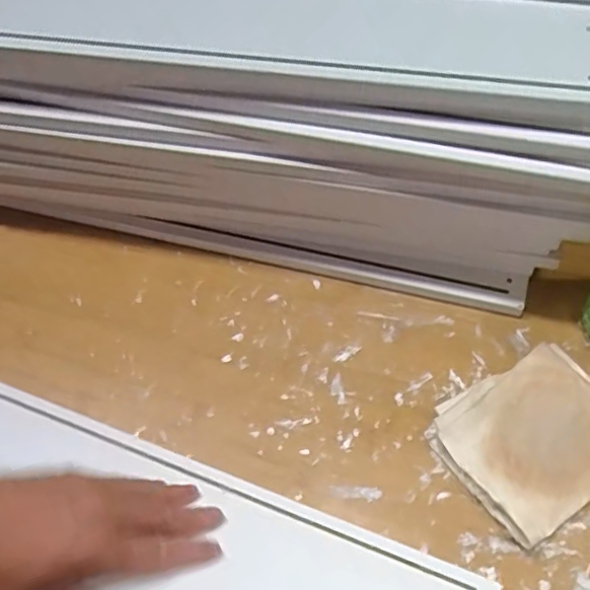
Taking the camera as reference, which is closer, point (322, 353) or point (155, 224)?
point (322, 353)

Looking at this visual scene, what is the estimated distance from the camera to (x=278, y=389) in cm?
48.4

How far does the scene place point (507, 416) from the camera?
444 millimetres

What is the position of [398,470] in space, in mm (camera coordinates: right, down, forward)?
(77, 131, 433)

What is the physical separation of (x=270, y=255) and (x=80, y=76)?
207 mm

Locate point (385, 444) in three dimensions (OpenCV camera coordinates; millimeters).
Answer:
(69, 114, 447)

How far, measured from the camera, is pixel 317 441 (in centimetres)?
45.2

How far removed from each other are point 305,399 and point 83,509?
0.198 meters

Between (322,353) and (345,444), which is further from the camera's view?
(322,353)

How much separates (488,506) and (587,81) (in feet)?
1.008

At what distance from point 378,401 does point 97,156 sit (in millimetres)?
309

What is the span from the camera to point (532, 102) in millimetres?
434

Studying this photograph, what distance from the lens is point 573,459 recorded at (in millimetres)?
420

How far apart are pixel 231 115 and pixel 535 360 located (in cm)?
30.8

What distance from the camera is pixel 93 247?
0.599 meters

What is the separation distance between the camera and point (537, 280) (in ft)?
1.722

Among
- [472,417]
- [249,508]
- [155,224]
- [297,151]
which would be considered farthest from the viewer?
[155,224]

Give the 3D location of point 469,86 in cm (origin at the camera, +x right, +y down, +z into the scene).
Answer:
(12.4, -14.5, 43.3)

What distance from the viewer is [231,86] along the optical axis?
47.8 cm

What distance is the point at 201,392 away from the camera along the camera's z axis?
486 mm

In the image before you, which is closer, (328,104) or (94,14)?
(328,104)

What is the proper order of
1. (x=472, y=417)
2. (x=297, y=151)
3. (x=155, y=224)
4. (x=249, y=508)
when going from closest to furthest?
(x=249, y=508)
(x=472, y=417)
(x=297, y=151)
(x=155, y=224)

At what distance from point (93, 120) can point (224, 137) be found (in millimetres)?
110
